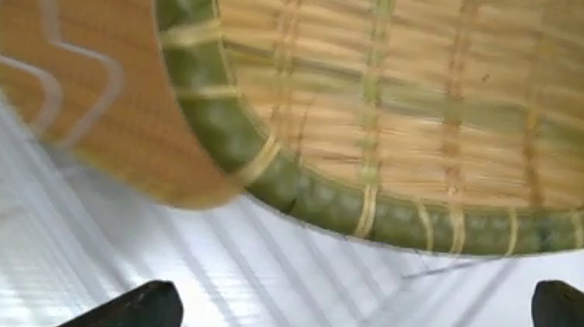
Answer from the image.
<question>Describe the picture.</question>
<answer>A woven, straw-colored item with a green rim tied with pale strips overlaps an orange-brown item with pale wavy lines, above a whitish striped surface, with dark gripper tips at the bottom edge.</answer>
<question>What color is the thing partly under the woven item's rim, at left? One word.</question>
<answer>Orange</answer>
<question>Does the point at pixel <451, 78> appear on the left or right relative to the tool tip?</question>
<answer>Right.</answer>
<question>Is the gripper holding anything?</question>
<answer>No, the gripper tips are not holding anything.</answer>
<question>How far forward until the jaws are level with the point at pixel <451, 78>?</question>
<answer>0.052 m.</answer>
